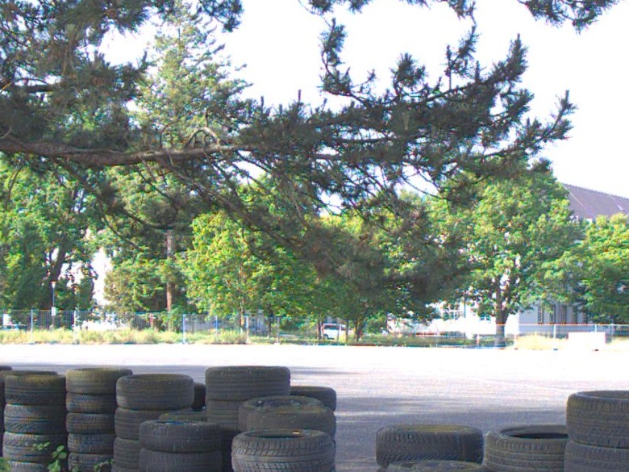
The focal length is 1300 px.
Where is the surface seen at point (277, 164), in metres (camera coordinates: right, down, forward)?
(-0.27, -0.51, 9.90)

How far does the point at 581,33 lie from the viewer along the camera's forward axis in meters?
9.15

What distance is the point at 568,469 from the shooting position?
6.98m

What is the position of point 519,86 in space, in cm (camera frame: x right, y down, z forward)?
(178, -123, 1128)

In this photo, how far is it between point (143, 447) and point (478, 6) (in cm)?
436

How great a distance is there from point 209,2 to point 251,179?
2281 mm

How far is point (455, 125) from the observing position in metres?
11.1

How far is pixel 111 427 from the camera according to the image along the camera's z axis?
37.1 ft

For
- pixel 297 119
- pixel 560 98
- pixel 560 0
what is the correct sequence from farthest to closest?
pixel 297 119 → pixel 560 98 → pixel 560 0

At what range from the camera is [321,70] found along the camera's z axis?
10925 millimetres

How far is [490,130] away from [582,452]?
4.85m

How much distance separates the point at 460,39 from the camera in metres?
10.8

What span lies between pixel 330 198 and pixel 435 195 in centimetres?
222

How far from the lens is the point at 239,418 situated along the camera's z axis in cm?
974

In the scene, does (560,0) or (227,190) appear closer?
(560,0)

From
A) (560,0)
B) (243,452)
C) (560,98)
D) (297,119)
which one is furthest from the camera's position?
(297,119)

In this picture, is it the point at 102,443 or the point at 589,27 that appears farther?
the point at 102,443

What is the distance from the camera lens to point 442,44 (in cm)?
1102

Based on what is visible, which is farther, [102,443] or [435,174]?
[102,443]

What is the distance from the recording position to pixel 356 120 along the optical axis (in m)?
10.7

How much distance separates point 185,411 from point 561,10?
446cm

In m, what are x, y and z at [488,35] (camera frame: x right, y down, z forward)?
(1.44, -1.58, 10.85)

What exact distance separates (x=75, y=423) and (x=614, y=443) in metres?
6.16
